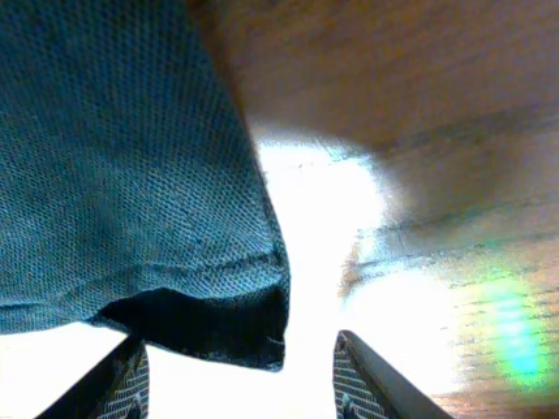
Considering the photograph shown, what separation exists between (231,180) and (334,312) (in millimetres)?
48

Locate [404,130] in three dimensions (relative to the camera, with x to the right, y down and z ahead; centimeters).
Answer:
(1.7, -1.1, 6.1)

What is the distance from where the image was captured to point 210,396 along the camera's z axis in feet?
0.485

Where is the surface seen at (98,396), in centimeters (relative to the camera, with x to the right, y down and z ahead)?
(-2.9, 3.0, 6.5)

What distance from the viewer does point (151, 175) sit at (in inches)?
2.59

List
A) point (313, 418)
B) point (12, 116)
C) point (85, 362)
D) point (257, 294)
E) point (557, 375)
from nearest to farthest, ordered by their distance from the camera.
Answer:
1. point (12, 116)
2. point (257, 294)
3. point (557, 375)
4. point (85, 362)
5. point (313, 418)

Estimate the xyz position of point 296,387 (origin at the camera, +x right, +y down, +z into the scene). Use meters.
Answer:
(0.005, 0.056, 0.135)

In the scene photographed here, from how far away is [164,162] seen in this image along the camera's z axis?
64 millimetres

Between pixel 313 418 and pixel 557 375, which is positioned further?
pixel 313 418

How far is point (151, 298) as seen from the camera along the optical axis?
0.093m

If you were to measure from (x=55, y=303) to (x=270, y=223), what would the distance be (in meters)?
0.056

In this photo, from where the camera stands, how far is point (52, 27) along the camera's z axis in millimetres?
49

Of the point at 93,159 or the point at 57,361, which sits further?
the point at 57,361

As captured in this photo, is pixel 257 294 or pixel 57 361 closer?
pixel 257 294

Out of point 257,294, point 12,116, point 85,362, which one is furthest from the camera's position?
point 85,362

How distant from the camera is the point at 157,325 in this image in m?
0.098

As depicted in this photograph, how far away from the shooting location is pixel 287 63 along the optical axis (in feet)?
0.178

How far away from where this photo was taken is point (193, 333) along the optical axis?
98 millimetres

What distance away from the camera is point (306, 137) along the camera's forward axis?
63 millimetres

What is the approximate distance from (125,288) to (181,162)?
3.6cm

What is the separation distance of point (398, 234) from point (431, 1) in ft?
0.132

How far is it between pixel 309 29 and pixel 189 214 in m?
0.035

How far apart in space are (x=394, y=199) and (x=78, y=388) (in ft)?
0.198
